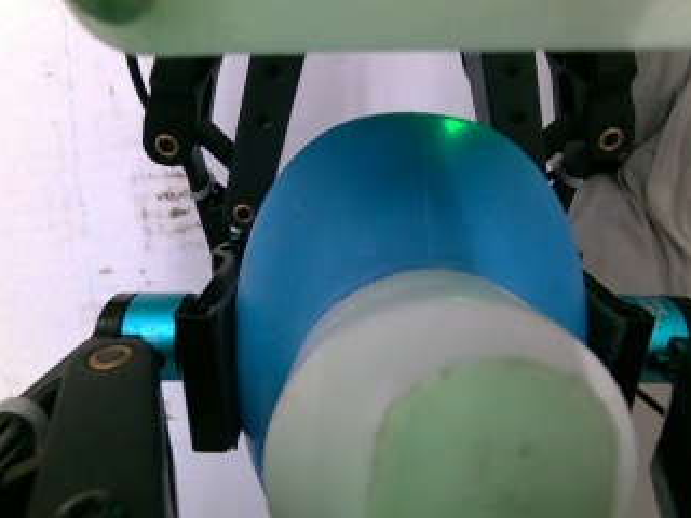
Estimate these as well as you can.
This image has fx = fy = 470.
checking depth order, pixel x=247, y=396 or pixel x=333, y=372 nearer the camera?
Pixel x=333, y=372.
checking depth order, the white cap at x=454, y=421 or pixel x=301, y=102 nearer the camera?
The white cap at x=454, y=421.
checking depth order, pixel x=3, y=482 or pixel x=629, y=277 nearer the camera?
Pixel x=3, y=482.
